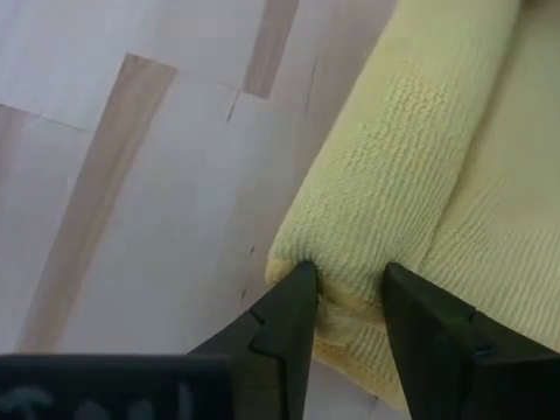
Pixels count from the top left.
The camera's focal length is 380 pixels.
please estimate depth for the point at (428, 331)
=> 70 millimeters or so.
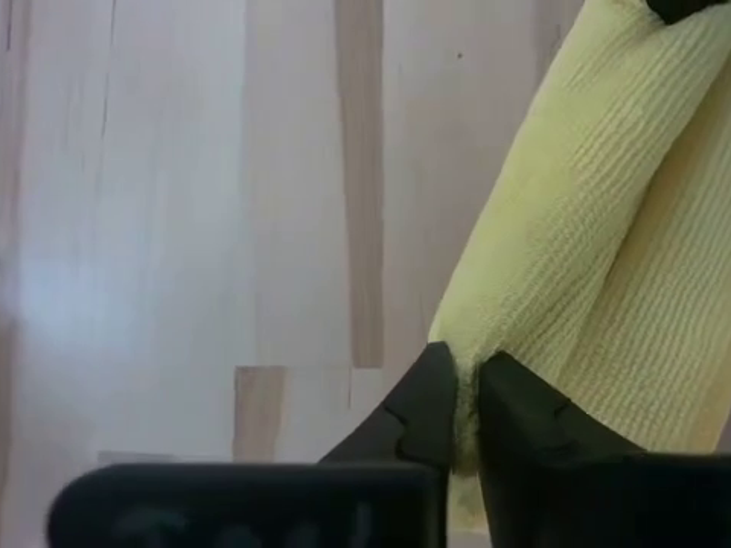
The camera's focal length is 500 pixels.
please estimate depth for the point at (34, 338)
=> 162 millimeters or so.
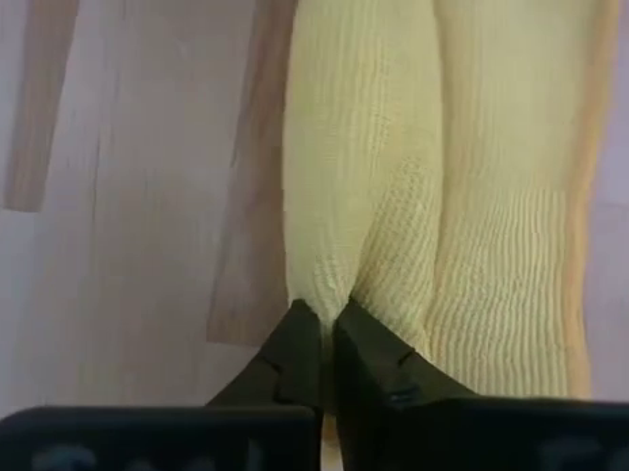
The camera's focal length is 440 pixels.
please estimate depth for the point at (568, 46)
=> 135 millimeters or so.
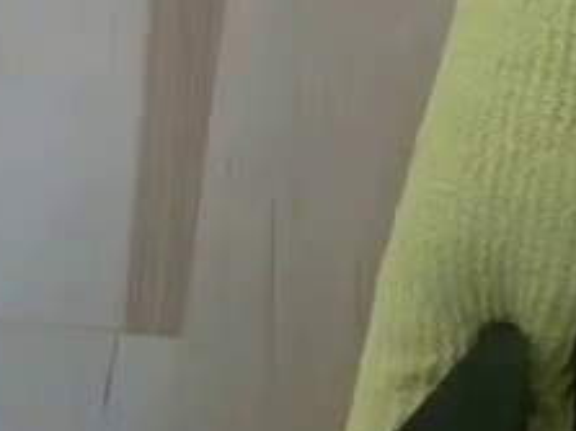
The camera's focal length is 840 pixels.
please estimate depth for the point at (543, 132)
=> 104 millimeters or so.
